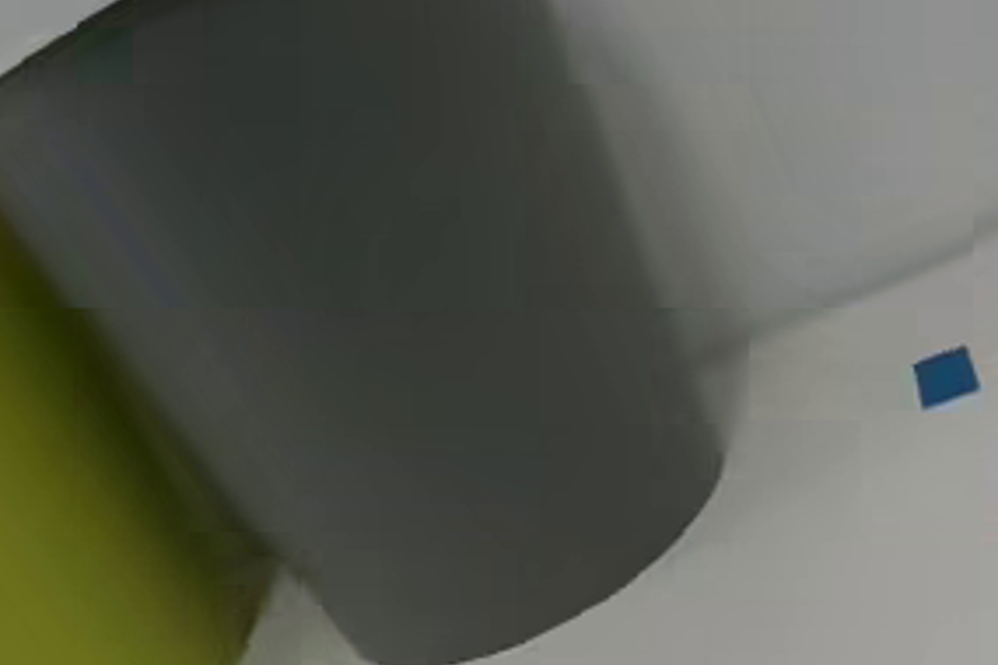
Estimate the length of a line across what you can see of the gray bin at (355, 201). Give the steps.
Actual size: about 15.9 cm
Opposite edges: (167, 411), (602, 157)
Apparent size = sqrt((602 - 167)^2 + (411 - 157)^2) = 504 px
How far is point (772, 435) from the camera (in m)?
0.488
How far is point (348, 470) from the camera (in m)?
0.424
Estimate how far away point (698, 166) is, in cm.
54.4
